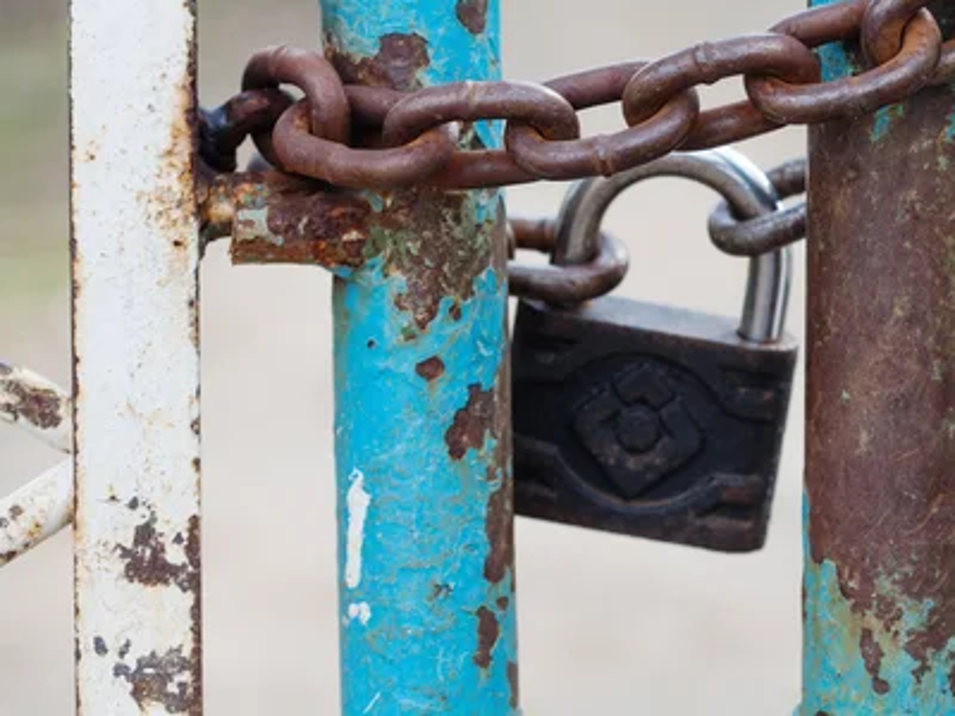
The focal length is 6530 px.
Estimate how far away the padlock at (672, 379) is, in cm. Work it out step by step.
Edges: (679, 152), (679, 545)
Real size ~ 9.5 cm
Apparent size = 545 - 152 = 393 px
Depth = focal length * real size / apparent size = 6530 * 9.5 / 393 = 157.8 cm
